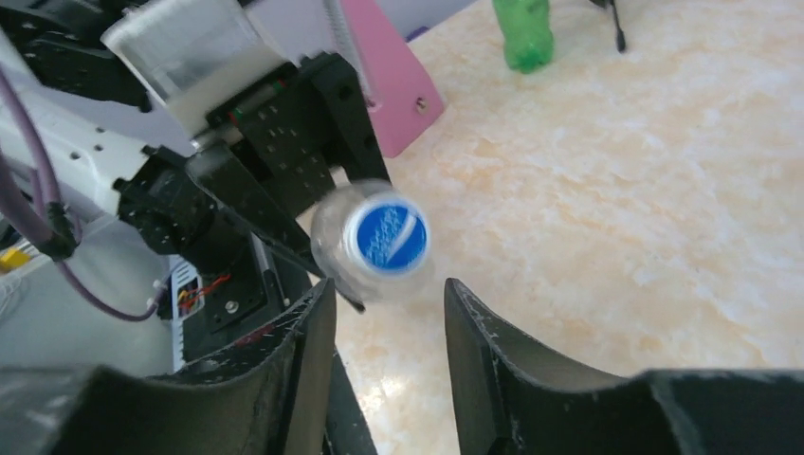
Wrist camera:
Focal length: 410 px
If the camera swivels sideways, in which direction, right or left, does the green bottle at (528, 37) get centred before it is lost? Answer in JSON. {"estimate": "right"}
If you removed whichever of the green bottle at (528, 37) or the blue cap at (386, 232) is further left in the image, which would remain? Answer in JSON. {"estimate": "the green bottle"}
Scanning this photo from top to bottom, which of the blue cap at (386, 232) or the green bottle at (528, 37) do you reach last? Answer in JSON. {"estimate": "the blue cap"}
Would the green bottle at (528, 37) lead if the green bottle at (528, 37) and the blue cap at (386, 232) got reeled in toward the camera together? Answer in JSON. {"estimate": "no"}
